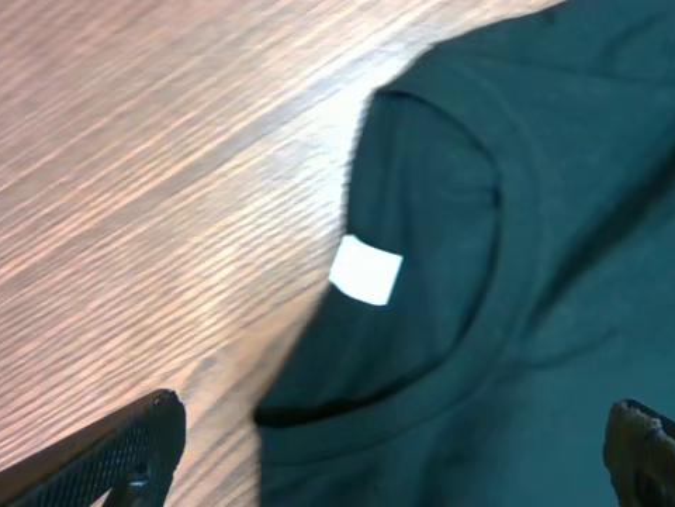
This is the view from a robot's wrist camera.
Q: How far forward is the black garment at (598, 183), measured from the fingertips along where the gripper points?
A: 0.163 meters
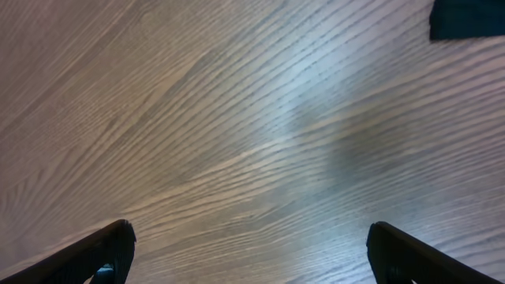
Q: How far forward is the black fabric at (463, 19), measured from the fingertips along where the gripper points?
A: 0.163 meters
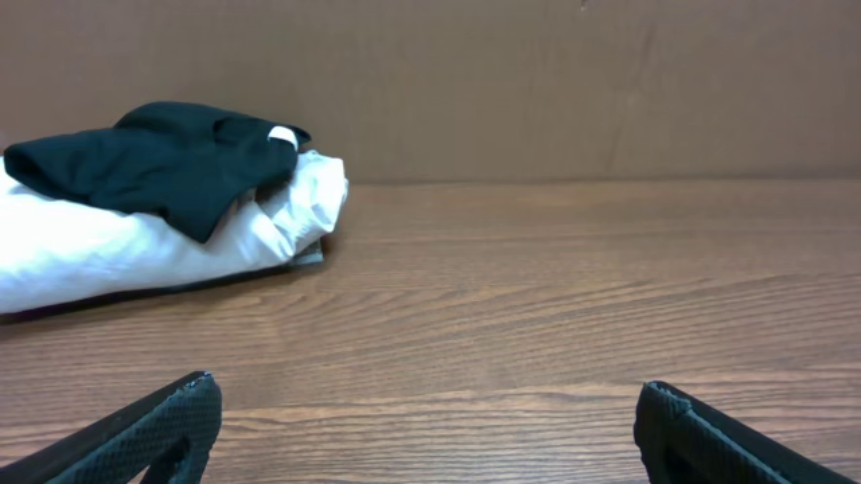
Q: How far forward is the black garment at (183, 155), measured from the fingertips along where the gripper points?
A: 0.317 meters
